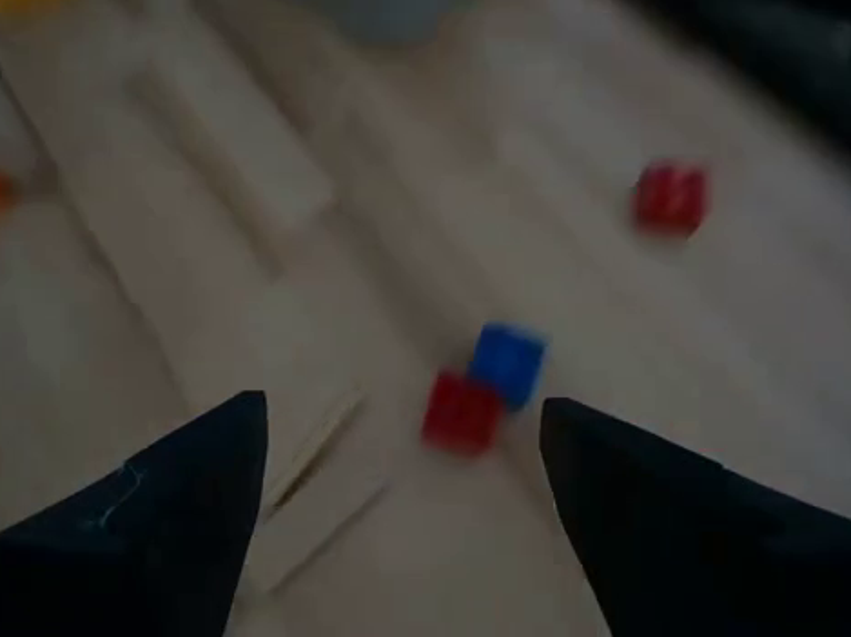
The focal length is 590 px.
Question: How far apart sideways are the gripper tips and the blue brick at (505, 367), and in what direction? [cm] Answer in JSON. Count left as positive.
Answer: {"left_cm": -6.2}

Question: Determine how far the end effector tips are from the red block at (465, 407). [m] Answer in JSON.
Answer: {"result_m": 0.176}

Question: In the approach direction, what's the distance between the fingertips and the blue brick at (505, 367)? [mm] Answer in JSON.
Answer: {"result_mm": 162}

